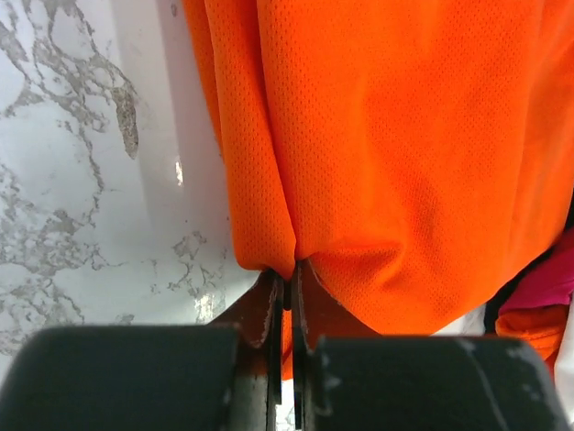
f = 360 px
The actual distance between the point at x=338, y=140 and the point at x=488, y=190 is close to 8.8 cm.
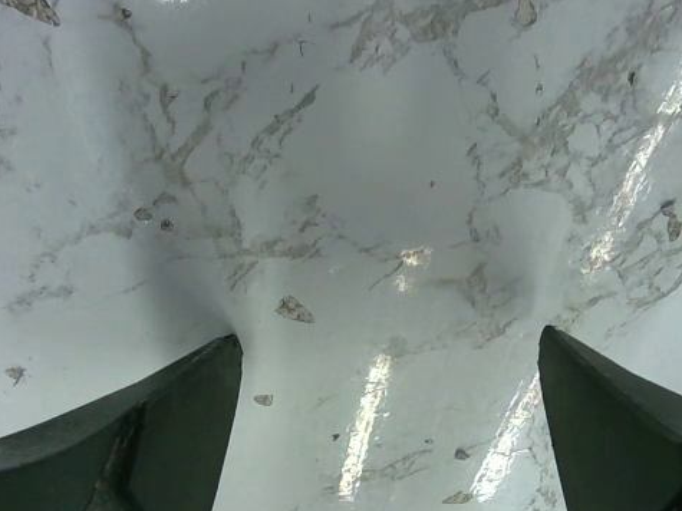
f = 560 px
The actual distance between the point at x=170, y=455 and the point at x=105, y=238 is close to 5.6 cm.
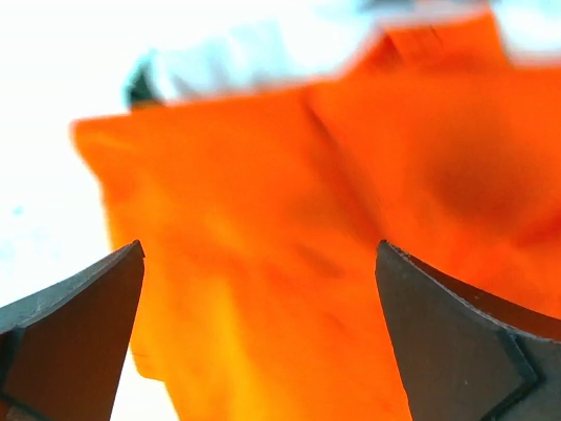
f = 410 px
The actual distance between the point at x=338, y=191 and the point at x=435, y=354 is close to 9.1 cm.
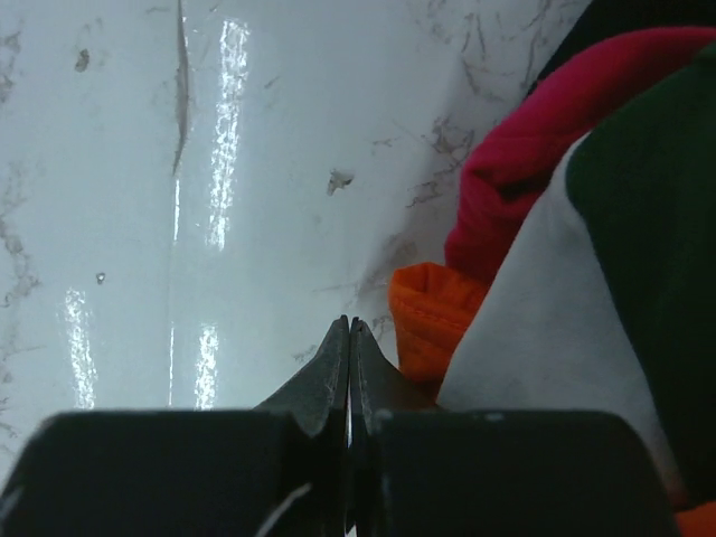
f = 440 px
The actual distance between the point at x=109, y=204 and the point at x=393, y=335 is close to 11.4 cm.
